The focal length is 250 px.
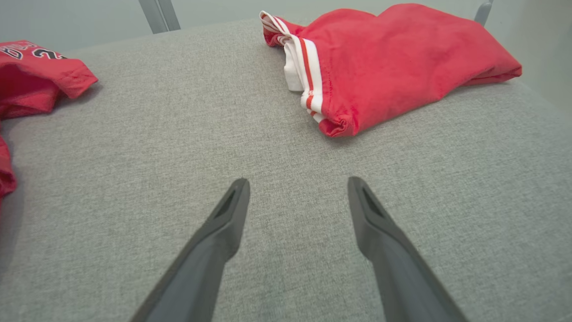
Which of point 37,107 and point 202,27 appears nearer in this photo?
point 37,107

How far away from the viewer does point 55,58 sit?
221mm

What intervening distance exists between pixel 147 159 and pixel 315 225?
0.128m

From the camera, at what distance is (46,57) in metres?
0.216

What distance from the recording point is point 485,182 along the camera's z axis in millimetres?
160

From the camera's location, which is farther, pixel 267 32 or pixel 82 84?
pixel 267 32

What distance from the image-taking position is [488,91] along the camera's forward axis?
0.724ft

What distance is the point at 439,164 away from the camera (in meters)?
0.168

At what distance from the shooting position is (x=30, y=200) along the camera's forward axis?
16.0 cm

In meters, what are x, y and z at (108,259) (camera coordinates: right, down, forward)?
(-0.100, 0.056, 0.136)

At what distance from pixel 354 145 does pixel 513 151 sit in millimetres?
117

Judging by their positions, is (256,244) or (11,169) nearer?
(256,244)

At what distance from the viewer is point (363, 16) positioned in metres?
0.274

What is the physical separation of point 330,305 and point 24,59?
0.999 ft

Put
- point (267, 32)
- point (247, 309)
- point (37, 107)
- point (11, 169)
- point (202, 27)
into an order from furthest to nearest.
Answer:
1. point (202, 27)
2. point (267, 32)
3. point (37, 107)
4. point (11, 169)
5. point (247, 309)

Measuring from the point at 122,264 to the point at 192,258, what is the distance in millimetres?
98

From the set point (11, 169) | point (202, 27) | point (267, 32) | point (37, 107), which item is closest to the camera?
point (11, 169)

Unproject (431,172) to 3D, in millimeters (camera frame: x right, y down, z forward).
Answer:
(98, 8, 164)

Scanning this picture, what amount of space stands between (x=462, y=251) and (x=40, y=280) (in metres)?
0.237

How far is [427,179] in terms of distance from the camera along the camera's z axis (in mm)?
162

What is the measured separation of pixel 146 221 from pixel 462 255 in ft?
0.606

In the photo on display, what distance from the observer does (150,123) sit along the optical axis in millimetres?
202

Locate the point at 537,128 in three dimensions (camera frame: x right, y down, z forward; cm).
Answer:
(20.4, -2.6, 19.1)
